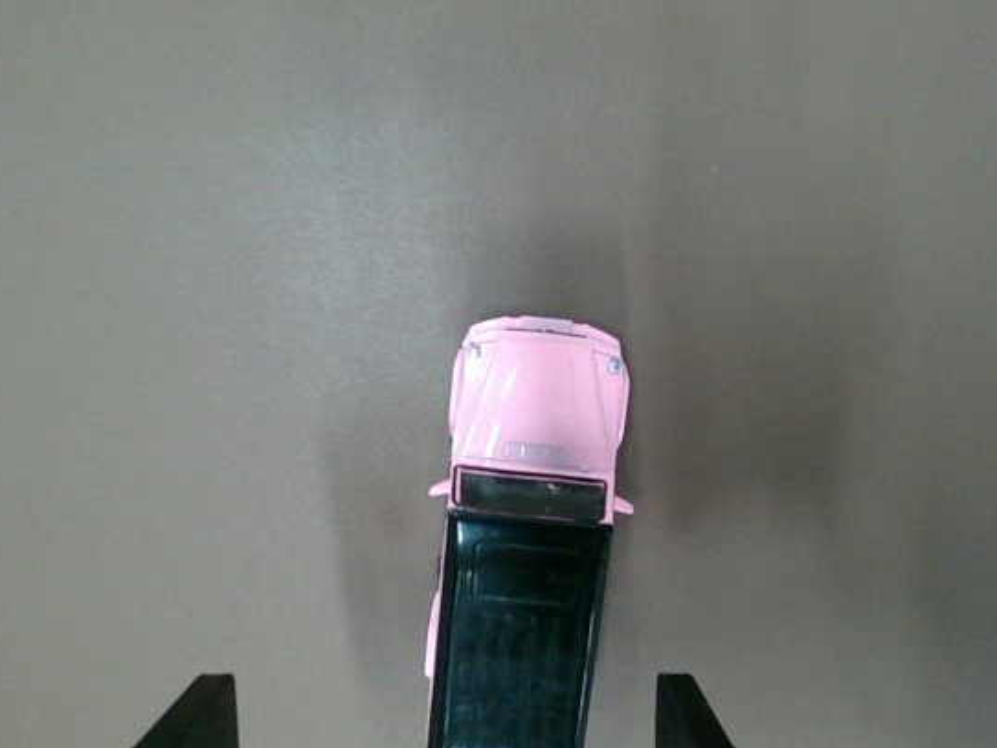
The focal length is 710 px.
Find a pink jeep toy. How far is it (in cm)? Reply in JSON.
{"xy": [542, 385], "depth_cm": 19.8}
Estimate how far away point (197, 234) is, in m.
0.222
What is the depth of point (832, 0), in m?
0.207
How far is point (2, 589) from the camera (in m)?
0.240
